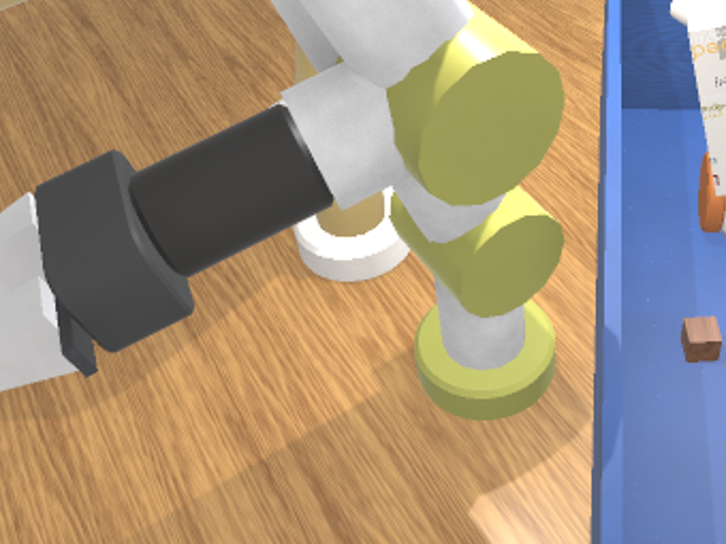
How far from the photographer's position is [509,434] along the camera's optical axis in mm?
663

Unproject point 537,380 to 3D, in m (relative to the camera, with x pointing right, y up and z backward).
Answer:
(0.125, -0.078, -0.657)

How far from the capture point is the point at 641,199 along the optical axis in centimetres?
80.4

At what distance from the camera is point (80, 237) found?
0.410 metres

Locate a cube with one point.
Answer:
(701, 340)

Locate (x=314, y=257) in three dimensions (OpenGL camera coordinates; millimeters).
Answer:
(-38, 13, -780)

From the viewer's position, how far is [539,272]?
59.2 centimetres

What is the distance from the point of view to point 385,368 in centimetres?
72.2

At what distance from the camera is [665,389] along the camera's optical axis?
0.664 metres

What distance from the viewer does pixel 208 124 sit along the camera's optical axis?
3.194 feet

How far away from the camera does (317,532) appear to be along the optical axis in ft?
2.086
